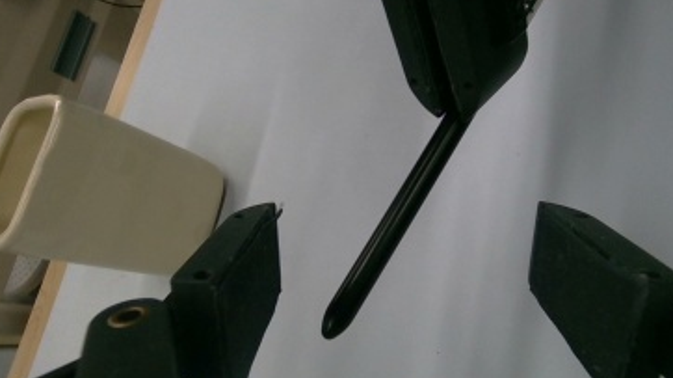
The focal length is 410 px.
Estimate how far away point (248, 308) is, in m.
0.080
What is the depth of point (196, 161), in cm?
25.7
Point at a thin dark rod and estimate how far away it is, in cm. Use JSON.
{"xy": [348, 298], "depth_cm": 10.3}
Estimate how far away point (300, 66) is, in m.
0.276
